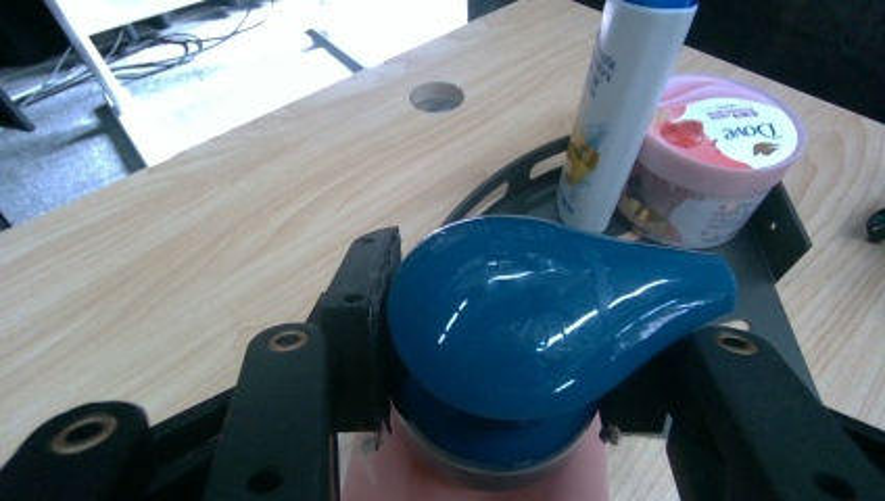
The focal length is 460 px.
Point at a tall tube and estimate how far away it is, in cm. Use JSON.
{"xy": [620, 103], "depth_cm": 22.9}
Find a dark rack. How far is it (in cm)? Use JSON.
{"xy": [779, 234], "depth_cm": 27.4}
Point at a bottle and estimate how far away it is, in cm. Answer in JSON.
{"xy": [491, 474], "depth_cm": 7.9}
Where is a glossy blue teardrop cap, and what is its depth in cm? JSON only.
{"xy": [541, 312], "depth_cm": 7.0}
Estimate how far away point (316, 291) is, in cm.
28.2
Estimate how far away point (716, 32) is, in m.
1.158
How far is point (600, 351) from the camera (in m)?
0.070
